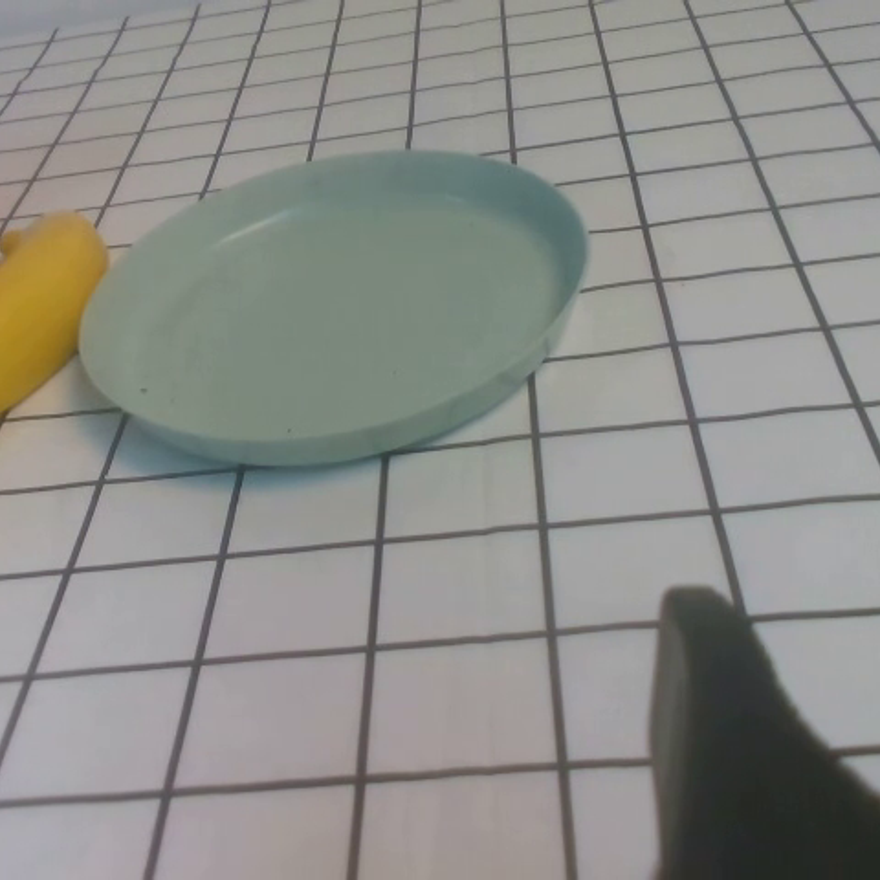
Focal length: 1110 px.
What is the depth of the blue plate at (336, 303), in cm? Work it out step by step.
True size ≈ 18.8 cm
Opposite edges: (84, 363), (588, 258)
Apparent size = √((588 - 84)² + (363 - 258)²) = 515 px
Distance = focal length × true size / apparent size = 1110 × 18.8 / 515 = 40.5 cm
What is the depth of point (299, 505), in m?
0.36
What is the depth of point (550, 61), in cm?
59.7
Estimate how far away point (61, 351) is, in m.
0.43
